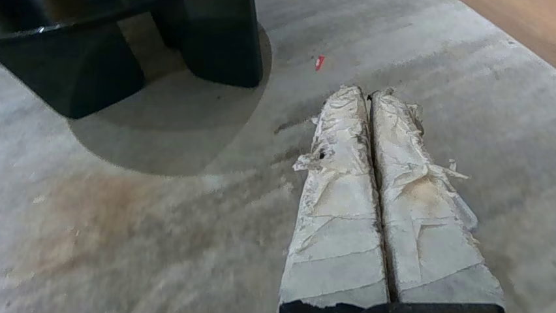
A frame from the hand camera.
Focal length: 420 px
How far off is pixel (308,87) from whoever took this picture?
44.8 in.
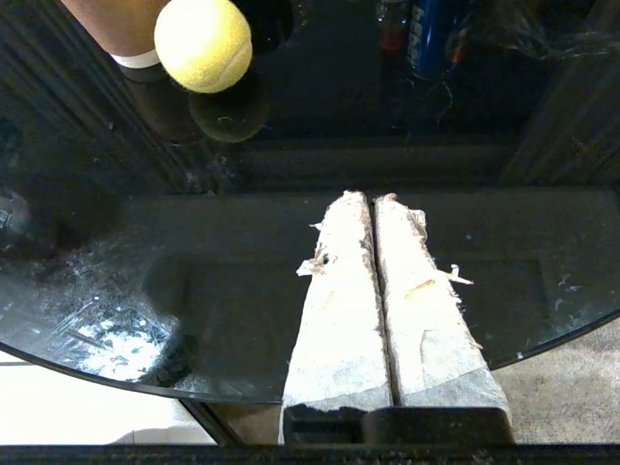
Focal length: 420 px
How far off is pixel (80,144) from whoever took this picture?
12.3 in.
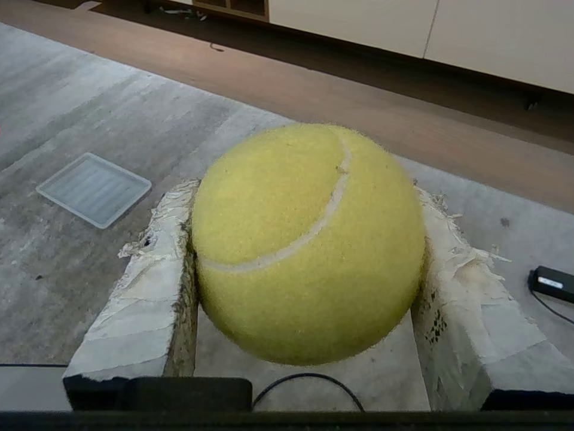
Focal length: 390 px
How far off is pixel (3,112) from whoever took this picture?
50.0 in.
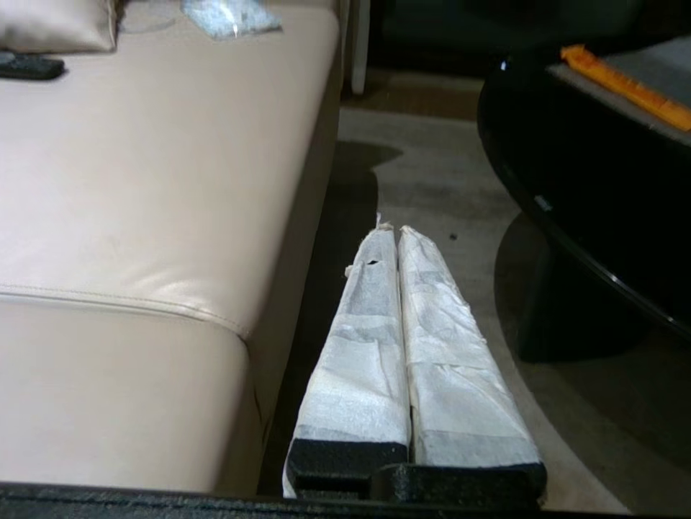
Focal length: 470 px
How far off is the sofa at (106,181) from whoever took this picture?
20.6 in.
